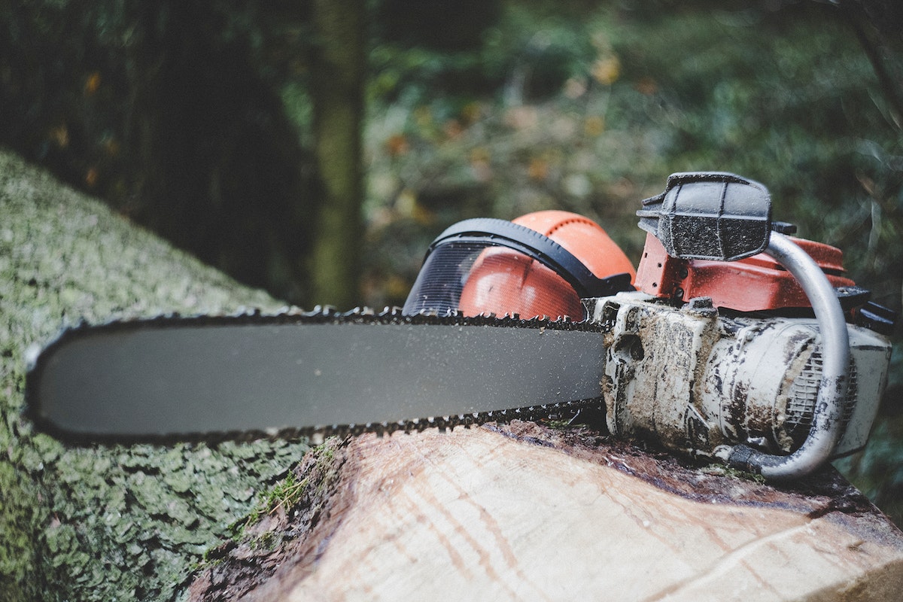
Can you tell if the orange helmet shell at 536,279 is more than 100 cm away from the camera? No
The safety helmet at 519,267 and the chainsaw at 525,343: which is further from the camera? The safety helmet
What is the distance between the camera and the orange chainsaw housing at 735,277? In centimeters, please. 73.7 cm
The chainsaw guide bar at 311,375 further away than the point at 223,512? No
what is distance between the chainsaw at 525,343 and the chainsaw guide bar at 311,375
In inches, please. 8.6 in
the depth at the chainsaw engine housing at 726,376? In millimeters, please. 684 mm
